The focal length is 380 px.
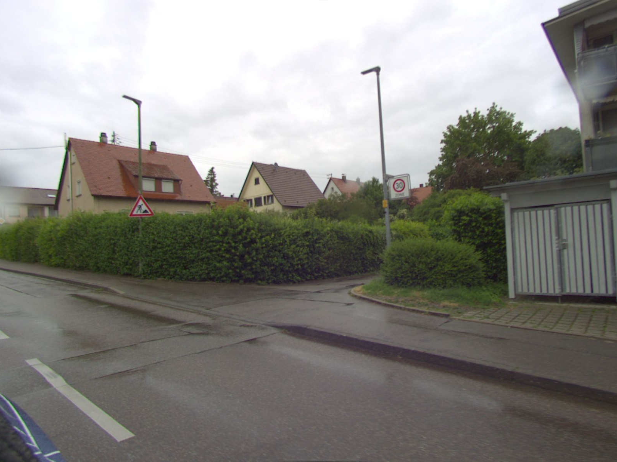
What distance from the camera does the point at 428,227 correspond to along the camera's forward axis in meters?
23.2

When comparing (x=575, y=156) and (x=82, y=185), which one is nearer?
(x=575, y=156)

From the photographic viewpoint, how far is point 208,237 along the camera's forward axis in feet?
41.8

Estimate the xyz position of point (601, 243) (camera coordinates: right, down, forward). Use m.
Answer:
(5.12, 0.20, 6.50)

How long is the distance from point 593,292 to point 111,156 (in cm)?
3605

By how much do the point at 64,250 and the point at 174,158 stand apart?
2216 cm

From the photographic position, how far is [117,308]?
14741 mm

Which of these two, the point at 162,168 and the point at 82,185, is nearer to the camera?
the point at 82,185

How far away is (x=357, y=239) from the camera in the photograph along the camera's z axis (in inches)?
682

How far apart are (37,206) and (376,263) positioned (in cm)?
5748

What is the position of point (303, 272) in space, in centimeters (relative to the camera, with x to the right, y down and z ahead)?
(-19, 155, 1488)

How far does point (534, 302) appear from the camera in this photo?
7.18 m

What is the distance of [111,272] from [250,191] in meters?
33.5

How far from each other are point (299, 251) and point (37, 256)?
56.1 ft

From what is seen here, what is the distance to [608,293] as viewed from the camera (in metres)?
6.42

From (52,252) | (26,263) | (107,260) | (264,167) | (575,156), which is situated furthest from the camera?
(264,167)

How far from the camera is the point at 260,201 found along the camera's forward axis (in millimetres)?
46855

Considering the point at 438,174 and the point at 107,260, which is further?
the point at 438,174

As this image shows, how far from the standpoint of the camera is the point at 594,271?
21.6 feet

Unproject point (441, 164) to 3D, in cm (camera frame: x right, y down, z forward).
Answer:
(1337, -647, 3795)

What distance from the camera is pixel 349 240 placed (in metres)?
16.9

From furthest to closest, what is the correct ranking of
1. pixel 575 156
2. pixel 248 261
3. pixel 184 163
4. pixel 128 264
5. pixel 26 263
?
1. pixel 184 163
2. pixel 575 156
3. pixel 26 263
4. pixel 128 264
5. pixel 248 261

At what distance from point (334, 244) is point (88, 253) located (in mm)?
10478
